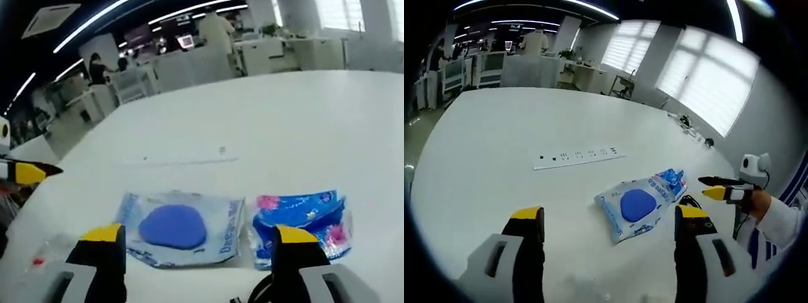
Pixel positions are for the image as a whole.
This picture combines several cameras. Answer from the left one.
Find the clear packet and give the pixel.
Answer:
[180,228]

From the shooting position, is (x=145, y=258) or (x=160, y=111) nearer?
(x=145, y=258)

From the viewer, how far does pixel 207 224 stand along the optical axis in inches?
9.72

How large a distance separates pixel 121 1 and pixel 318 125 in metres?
4.545

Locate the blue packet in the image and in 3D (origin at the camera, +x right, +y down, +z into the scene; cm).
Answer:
(302, 217), at (13.5, 8.9, 20.6)

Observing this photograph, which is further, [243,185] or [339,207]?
[243,185]

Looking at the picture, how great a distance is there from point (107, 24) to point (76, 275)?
549.9cm

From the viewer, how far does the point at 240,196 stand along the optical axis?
11.21 inches

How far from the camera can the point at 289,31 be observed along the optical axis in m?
2.297

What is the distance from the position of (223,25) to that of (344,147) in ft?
8.213

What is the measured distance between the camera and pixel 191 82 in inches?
42.24

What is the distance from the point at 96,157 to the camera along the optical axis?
546 mm

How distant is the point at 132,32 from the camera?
2782mm

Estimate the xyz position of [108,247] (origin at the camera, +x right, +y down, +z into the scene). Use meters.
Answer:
(-0.048, 0.051, 0.076)

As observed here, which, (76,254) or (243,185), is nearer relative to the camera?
(76,254)

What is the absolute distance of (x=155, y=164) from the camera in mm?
420

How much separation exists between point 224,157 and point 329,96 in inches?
17.05

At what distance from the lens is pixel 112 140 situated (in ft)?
2.034

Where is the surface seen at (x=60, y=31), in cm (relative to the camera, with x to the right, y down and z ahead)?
(-333.8, -285.1, 257.8)
